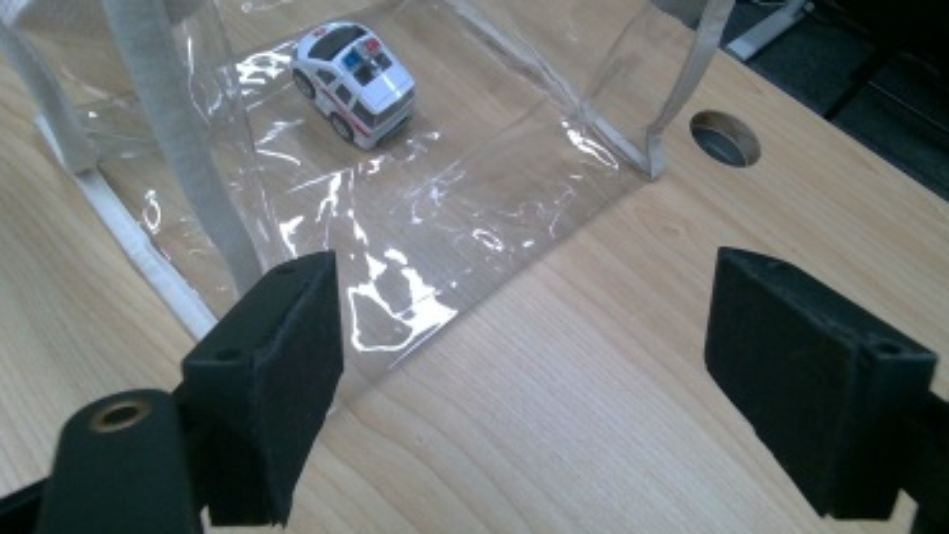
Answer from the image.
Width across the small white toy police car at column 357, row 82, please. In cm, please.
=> Close to 6.0cm.
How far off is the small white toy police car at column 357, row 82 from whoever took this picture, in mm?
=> Roughly 260mm from the viewpoint.
